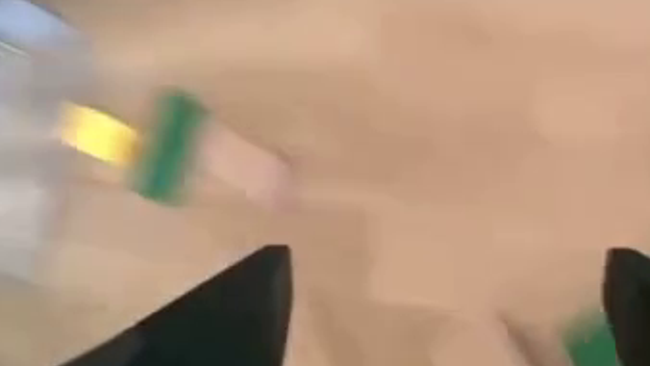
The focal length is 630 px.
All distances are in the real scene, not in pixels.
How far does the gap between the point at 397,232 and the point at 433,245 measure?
0.022 meters

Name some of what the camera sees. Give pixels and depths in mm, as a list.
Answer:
- green block [593,351]: 246 mm

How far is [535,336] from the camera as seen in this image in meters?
0.264

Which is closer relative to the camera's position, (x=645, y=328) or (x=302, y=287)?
(x=645, y=328)

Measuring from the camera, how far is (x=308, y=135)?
14.38 inches

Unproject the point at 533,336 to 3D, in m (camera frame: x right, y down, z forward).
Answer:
(0.092, 0.067, 0.265)

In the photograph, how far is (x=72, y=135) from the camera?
19.29 inches

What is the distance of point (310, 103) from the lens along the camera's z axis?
0.369 metres

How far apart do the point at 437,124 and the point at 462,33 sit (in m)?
0.050

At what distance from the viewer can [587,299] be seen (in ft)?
0.832

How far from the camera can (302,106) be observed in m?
0.372

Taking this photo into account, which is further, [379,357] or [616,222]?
[379,357]

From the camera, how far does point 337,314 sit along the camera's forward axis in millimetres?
329

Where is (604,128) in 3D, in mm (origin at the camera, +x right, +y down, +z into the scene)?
(125, -24, 262)

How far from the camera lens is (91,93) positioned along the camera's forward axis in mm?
502

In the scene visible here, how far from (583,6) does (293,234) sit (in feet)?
0.641

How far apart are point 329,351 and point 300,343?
0.77 inches

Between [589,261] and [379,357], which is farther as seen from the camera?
[379,357]
